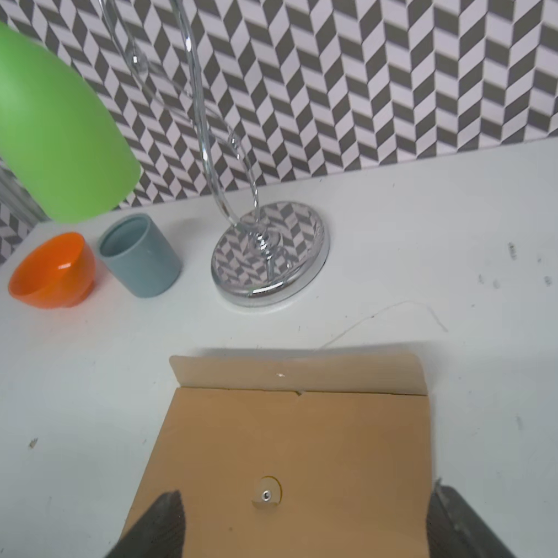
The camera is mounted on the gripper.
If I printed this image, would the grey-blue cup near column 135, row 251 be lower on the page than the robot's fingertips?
No.
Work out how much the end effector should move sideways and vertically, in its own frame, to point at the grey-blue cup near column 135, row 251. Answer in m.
0.17 meters left, 0.06 meters down.
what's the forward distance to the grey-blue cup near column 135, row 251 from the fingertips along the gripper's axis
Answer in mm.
337 millimeters.
